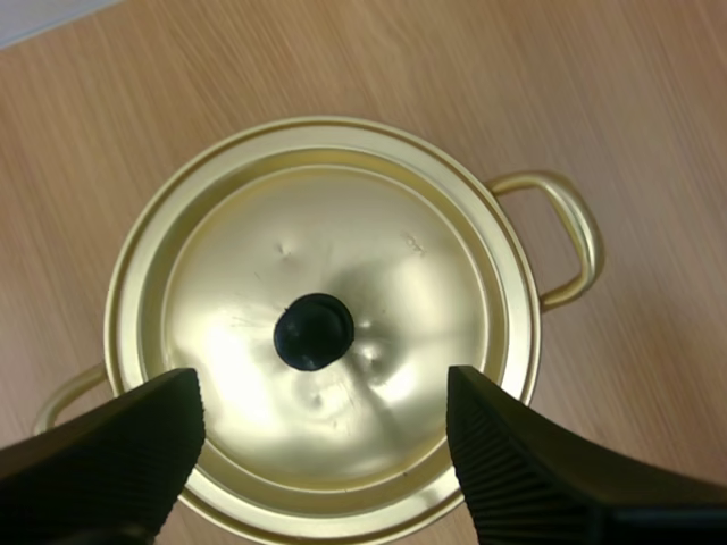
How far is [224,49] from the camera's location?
0.801 feet

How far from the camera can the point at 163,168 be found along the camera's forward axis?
24.4 centimetres

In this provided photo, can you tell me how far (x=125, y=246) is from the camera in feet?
0.584

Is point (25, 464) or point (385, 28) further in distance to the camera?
point (385, 28)

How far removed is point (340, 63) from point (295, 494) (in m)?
0.217

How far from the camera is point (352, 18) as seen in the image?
0.244m

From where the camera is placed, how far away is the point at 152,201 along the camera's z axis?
0.177 m

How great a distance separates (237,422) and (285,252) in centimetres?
7.2

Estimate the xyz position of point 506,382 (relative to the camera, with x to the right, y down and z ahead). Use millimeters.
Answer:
(53, 44, 174)

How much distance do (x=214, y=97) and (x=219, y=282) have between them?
0.398ft

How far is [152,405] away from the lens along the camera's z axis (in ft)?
0.312

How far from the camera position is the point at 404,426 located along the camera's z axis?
6.97 inches

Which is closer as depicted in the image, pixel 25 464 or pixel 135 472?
pixel 25 464

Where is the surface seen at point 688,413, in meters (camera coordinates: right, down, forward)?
(0.176, 0.079, 0.242)

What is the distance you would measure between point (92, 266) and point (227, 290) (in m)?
0.115

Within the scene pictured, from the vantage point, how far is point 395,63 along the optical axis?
0.801 ft
